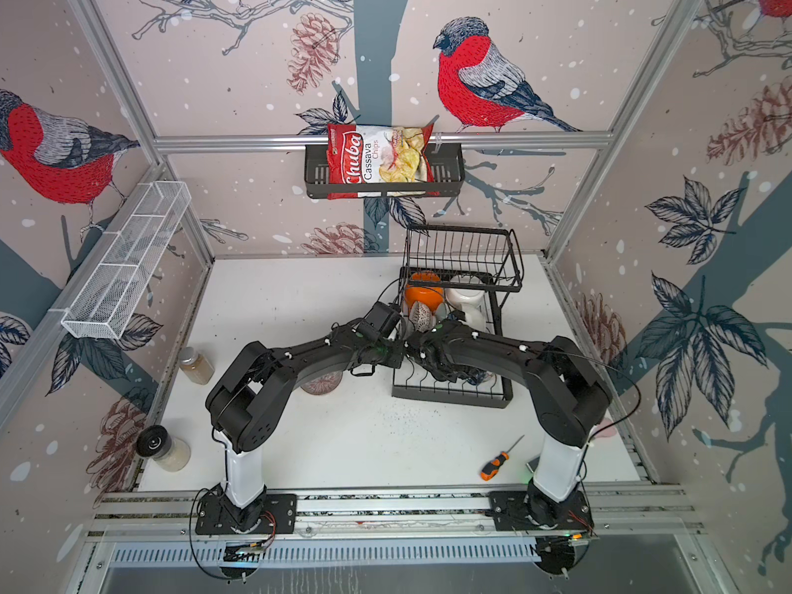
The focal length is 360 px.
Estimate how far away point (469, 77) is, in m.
0.861
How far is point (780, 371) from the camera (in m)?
0.580
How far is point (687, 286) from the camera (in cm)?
73.9
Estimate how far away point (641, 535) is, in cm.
74.8
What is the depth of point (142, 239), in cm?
84.5
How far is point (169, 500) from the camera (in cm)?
77.8
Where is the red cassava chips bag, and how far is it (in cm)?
(355, 153), 88.2 cm
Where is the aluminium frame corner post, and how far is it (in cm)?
(85, 12), 71.4 cm
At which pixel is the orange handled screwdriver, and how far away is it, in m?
(491, 470), 0.790 m
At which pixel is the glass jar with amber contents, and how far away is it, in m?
(194, 365), 0.882 m
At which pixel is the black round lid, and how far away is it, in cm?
(153, 434), 74.2 cm
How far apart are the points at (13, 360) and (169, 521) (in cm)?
43.8
